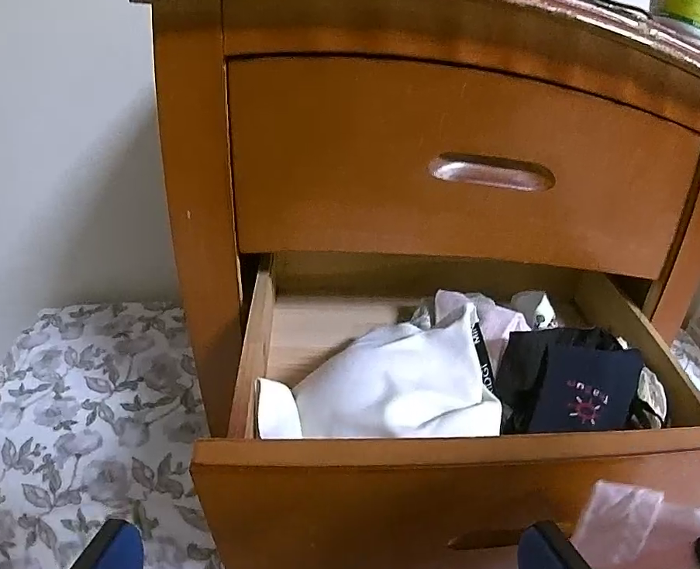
Input: What's the camera-distance offset of point (17, 103) beyond point (696, 244)? Report lengths in centimeters.
Output: 23.7 centimeters
Input: Which is closer to the camera if you compare point (345, 194) and point (421, 475)?
Output: point (421, 475)
Input: Compute the depth of point (591, 294) in camera coordinates. Report lengths in centimeters.
Output: 47.7 centimeters
Input: How far off is point (550, 35) from whoever took this picture? Report lengths in centimeters.
Output: 27.3 centimeters
Input: Estimate how far from the lens point (251, 201) is. Report lengths in centimeters.
Output: 33.2 centimeters
Input: Distance from point (696, 244) to point (550, 35)? Report lengths in centimeters.
Output: 23.0 centimeters
